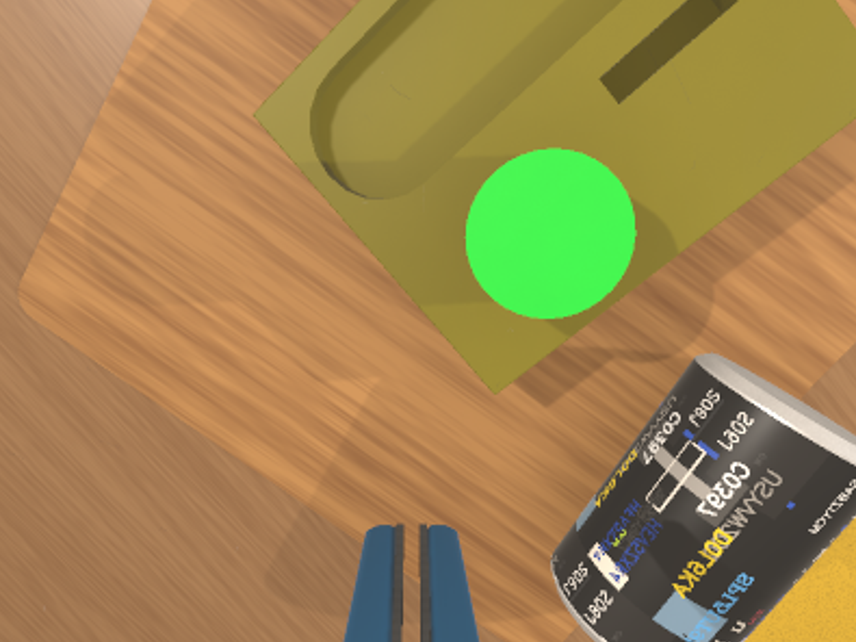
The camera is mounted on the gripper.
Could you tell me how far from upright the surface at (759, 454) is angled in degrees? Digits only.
63
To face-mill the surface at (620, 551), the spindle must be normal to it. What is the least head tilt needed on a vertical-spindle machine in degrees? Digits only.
51
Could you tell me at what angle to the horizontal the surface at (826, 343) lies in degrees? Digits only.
0
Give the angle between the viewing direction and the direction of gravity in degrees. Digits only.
14
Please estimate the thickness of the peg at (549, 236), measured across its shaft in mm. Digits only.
50
